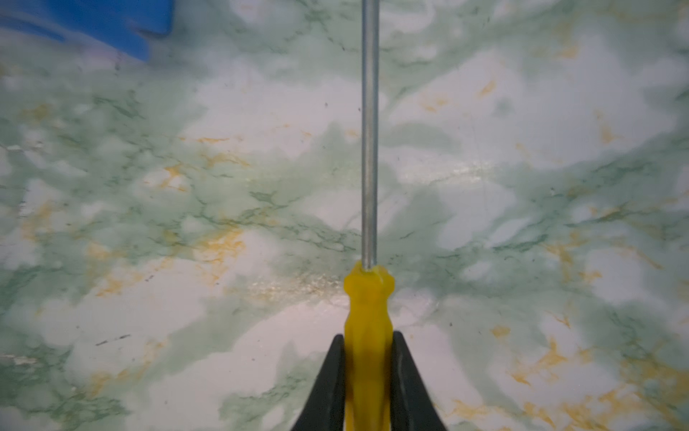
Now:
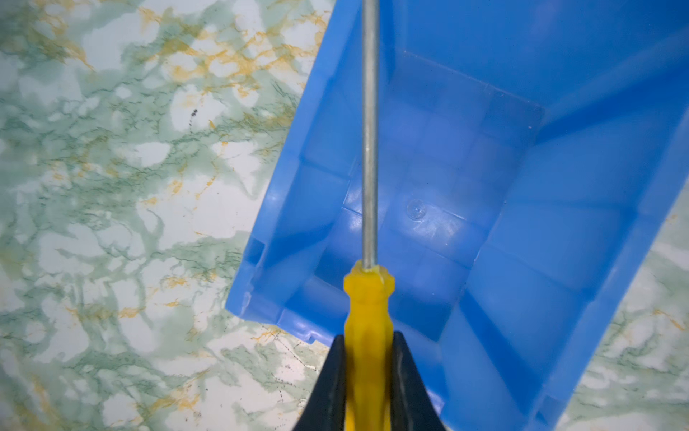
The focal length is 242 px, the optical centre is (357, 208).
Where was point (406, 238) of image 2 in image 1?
out of view
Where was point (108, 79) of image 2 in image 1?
out of view
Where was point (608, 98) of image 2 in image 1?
out of view
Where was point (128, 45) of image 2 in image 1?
out of view
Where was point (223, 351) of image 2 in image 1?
out of view
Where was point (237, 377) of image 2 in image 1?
out of view
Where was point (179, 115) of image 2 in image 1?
out of view
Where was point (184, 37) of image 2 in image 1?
out of view
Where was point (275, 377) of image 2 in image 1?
out of view
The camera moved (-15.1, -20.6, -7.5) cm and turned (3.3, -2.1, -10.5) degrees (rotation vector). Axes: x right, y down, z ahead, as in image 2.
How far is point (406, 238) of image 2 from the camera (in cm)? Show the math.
Match in image 1: out of view, so can't triangulate
Depth ≈ 21.2 cm
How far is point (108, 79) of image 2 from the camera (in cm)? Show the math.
Match in image 1: out of view, so can't triangulate
Depth ≈ 25.0 cm
